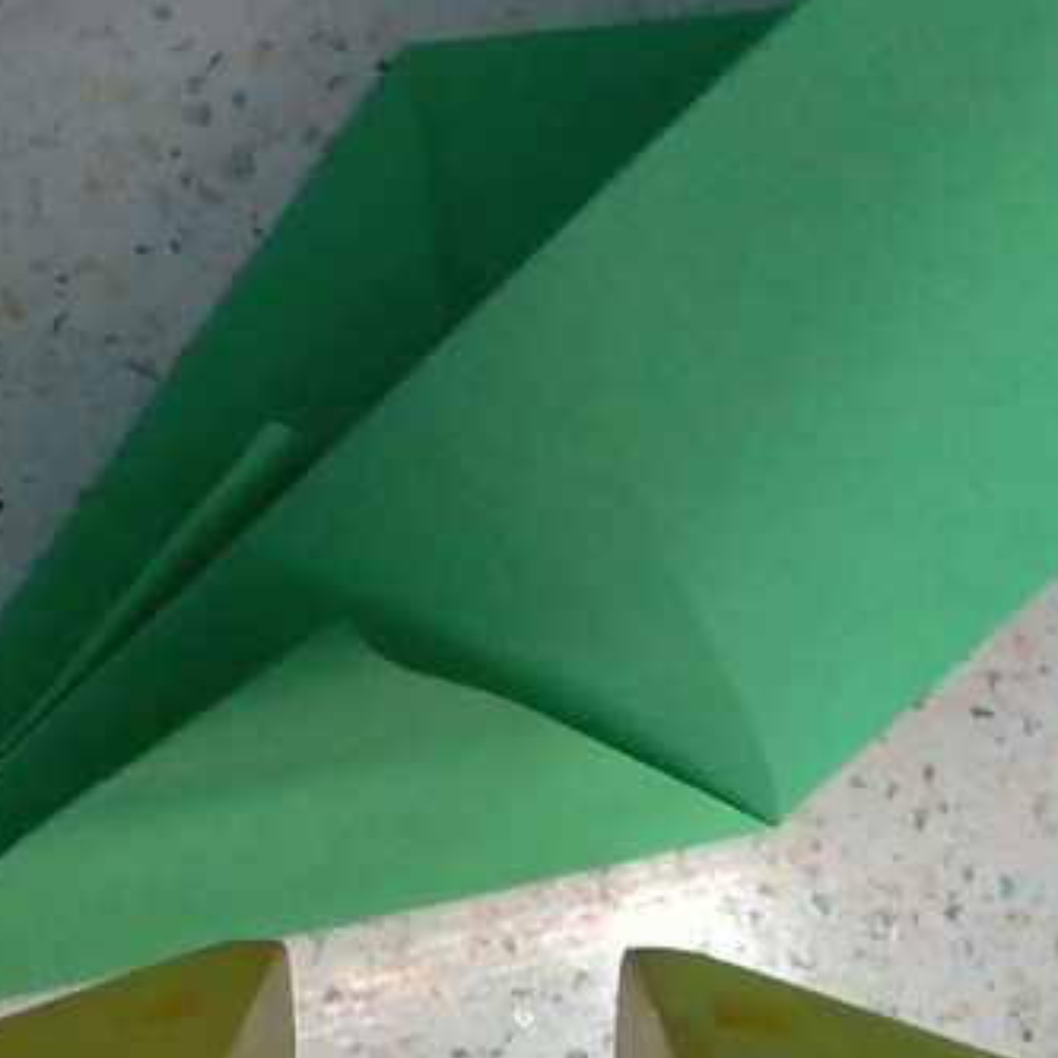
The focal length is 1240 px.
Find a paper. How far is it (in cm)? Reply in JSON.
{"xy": [691, 430], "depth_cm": 12.8}
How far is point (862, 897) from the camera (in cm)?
18.1
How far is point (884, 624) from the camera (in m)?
0.158
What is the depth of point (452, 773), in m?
0.138
